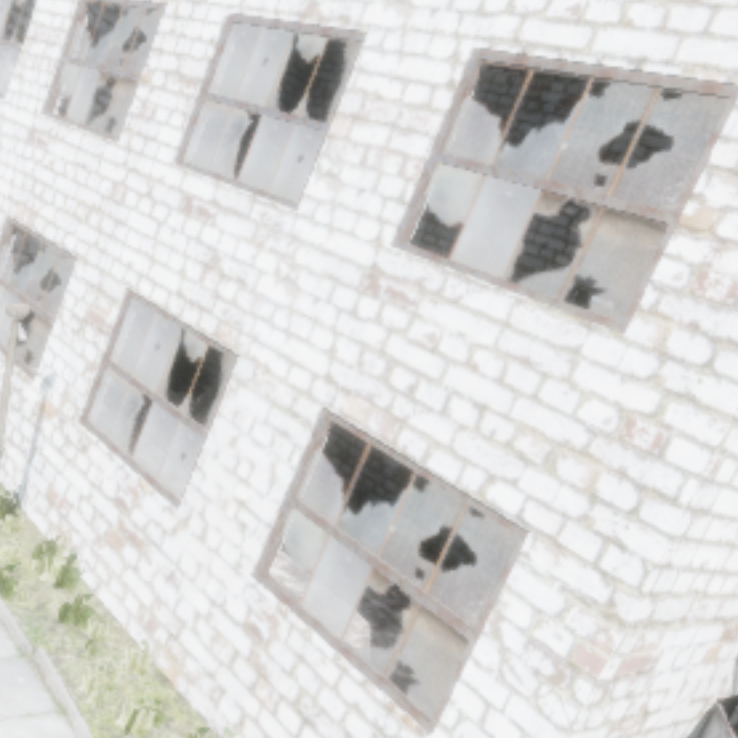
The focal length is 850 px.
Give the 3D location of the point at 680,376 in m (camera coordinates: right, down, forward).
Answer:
(2.46, 0.09, 6.85)

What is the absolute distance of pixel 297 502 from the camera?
9319 millimetres

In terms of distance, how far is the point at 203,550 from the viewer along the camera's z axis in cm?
1011

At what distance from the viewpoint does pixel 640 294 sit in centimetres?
726

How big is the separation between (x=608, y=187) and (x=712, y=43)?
1121 cm

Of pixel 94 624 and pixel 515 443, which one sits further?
pixel 94 624

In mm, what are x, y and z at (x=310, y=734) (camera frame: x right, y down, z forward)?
(-612, 3778, 8492)

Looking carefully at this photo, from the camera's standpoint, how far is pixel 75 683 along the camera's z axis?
9.20 meters

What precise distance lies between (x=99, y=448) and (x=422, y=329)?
570 centimetres

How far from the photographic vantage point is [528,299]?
7.90 meters

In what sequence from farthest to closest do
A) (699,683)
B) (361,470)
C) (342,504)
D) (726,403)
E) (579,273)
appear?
(361,470)
(342,504)
(579,273)
(699,683)
(726,403)

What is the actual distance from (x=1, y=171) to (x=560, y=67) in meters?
11.4

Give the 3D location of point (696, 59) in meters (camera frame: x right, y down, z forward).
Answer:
(2.69, -2.51, 7.35)

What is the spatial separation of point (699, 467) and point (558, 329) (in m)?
1.75

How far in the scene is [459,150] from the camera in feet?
69.0

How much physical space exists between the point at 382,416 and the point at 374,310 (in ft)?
3.83

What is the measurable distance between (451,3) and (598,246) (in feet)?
31.9

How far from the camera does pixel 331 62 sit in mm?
24721

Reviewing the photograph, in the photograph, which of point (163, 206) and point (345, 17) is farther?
point (163, 206)

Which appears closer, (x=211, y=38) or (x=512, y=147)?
(x=211, y=38)

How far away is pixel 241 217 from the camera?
10.9 metres

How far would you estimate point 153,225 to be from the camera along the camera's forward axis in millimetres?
12147

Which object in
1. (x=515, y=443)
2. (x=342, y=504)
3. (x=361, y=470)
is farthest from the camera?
(x=361, y=470)
